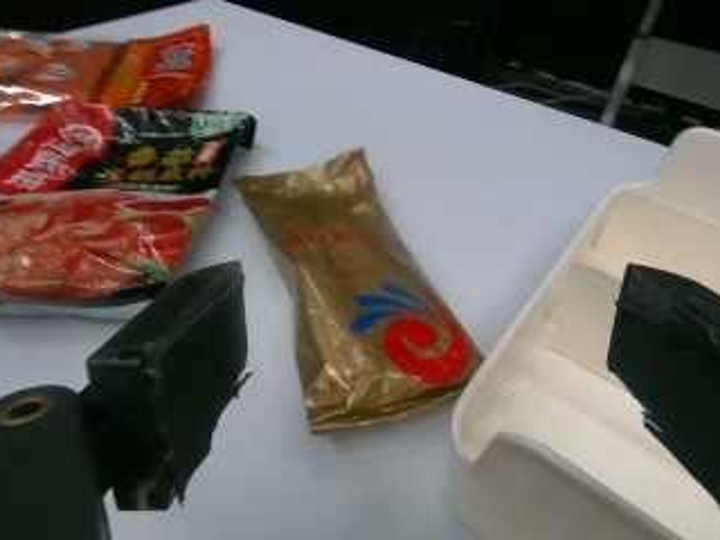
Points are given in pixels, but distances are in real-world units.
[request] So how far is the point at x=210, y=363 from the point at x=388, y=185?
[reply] approximately 0.30 metres
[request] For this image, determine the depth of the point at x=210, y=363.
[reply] approximately 0.08 metres
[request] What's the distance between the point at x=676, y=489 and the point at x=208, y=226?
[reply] approximately 0.29 metres
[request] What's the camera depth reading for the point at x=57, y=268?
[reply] approximately 0.24 metres
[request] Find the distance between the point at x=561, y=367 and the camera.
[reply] approximately 0.24 metres
